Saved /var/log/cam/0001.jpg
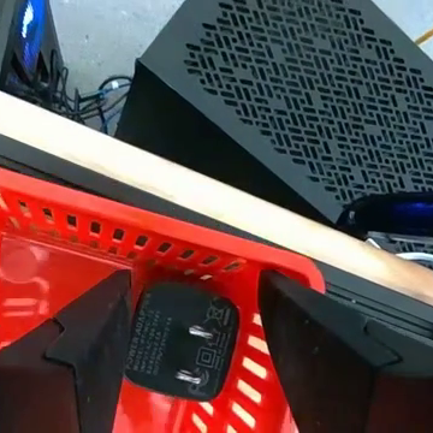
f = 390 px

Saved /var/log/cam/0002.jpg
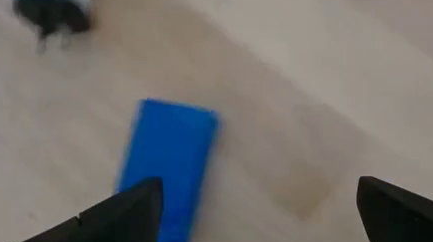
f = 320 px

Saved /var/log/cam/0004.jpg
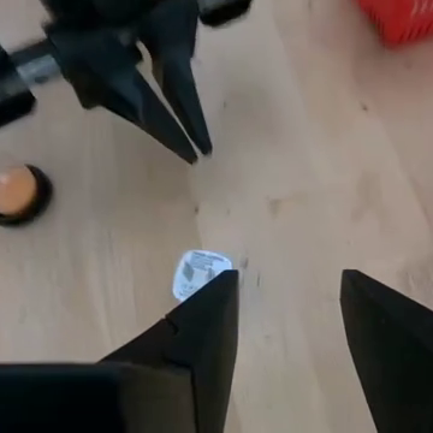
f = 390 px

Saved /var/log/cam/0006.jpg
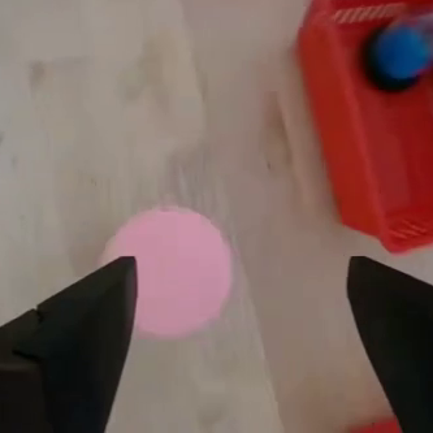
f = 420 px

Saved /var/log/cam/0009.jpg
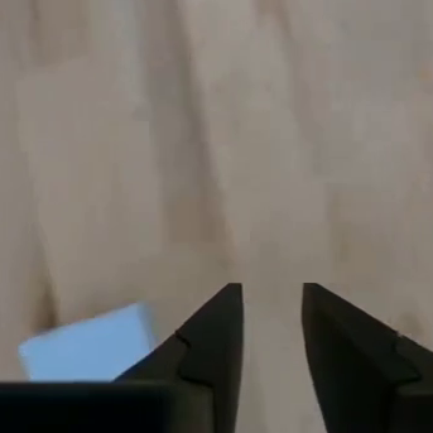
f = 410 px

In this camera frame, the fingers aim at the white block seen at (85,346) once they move down.
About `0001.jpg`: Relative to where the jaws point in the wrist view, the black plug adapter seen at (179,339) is 19 mm down.
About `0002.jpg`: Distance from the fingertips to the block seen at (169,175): 47 mm.
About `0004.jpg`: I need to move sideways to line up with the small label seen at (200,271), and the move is 38 mm left.
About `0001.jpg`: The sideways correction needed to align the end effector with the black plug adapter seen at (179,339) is 4 mm left.
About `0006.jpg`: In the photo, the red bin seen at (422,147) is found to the right of the gripper.
